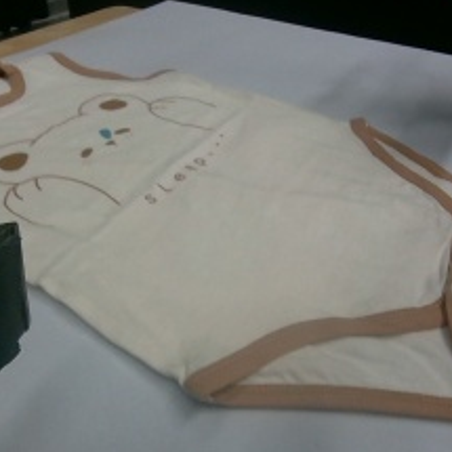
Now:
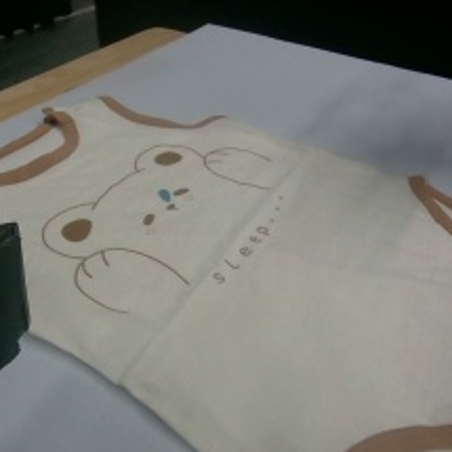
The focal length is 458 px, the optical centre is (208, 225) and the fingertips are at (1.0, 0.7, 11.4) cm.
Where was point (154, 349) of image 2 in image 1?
[75, 255]
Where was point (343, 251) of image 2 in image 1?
[278, 177]
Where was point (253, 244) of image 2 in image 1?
[188, 172]
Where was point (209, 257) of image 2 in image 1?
[142, 182]
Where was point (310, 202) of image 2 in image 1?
[250, 139]
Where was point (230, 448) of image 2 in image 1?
[141, 336]
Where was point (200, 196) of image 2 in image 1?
[141, 134]
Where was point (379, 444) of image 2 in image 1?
[294, 333]
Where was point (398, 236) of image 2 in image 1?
[334, 166]
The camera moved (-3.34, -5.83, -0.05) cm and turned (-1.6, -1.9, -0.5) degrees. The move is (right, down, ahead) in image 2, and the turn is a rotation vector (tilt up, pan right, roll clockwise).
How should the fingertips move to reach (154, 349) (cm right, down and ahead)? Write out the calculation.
Match in image 1: (75, 255)
Lens distortion: small
With the camera's turn undone = (75, 255) rotated by (1.6, 1.9, 0.5) degrees = (91, 241)
Parallax in y = 241 - 349 = -108 px
Pixels from centre = 241 - 225 = 16 px
Depth = (focal length · move down - pixels from centre · move ahead) / parallax = (458 · (-5.83) - 16 · (-0.05)) / (-108) = (-2670.14 - (-0.8)) / (-108) = -2669.34 / (-108) = 24.7 cm
Right of the camera = (x - centre x) · depth / focal length = (154 - 208) · 24.7 / 458 = -2.9 cm
Down from the camera = (y - centre y) · depth / focal length = (349 - 225) · 24.7 / 458 = 6.7 cm
From the fingertips = (right, down, depth) - fingertips = (-2.9, 6.7, 24.7) - (1.0, 0.7, 11.4) = (-3.9, 6.0, 13.3) cm
Would closing now pinch that exact spot? no
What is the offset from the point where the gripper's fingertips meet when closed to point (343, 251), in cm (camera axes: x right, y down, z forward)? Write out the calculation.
Match in image 1: (278, 177)
Lens distortion: small
With the camera's turn undone = (278, 177) rotated by (1.6, 1.9, 0.5) degrees = (294, 164)
Parallax in y = 164 - 251 = -87 px
Pixels from centre = 164 - 225 = -61 px
Depth = (focal length · move down - pixels from centre · move ahead) / parallax = (458 · (-5.83) - (-61) · (-0.05)) / (-87) = (-2670.14 - 3.05) / (-87) = -2673.19 / (-87) = 30.7 cm
Right of the camera = (x - centre x) · depth / focal length = (343 - 208) · 30.7 / 458 = 9.0 cm
Down from the camera = (y - centre y) · depth / focal length = (251 - 225) · 30.7 / 458 = 1.7 cm
From the fingertips = (right, down, depth) - fingertips = (9.0, 1.7, 30.7) - (1.0, 0.7, 11.4) = (8.0, 1.0, 19.3) cm
Would closing now pinch that exact spot? no
